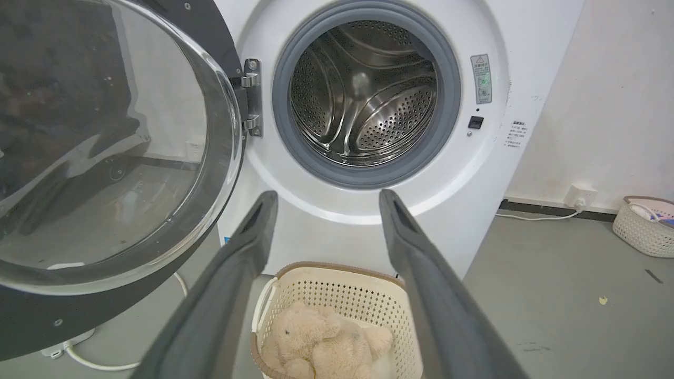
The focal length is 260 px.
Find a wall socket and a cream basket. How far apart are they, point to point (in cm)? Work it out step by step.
Wall socket: at (581, 191), depth ≈ 101.7 cm
Cream basket: at (366, 295), depth ≈ 57.9 cm
Gap across the image ≈ 96.9 cm
Depth gap = 101.7 - 57.9 = 43.8 cm
Total distance = sqrt(gap across the image^2 + depth gap^2) = sqrt(96.9^2 + 43.8^2) = 106.3 cm
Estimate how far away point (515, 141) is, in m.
0.451
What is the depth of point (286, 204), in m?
0.560
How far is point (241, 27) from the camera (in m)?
0.414
